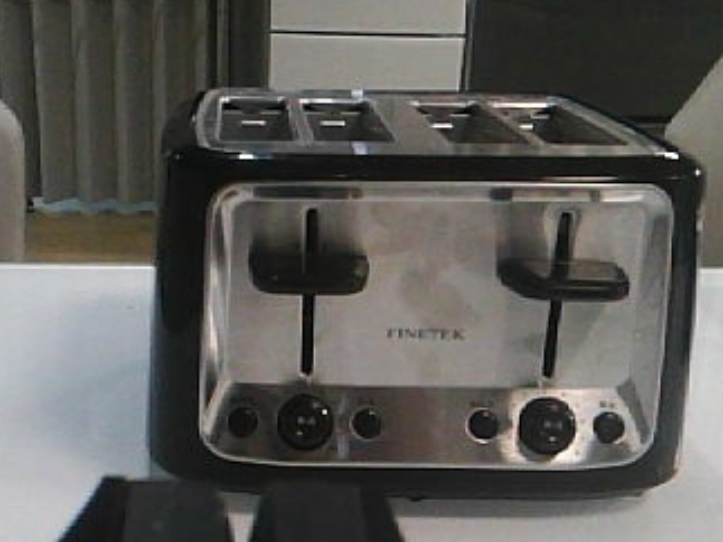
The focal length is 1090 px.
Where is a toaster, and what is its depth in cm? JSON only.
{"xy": [428, 294], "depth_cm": 50.3}
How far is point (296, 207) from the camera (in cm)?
49.0
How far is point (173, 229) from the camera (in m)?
0.502
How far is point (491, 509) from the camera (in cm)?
53.7
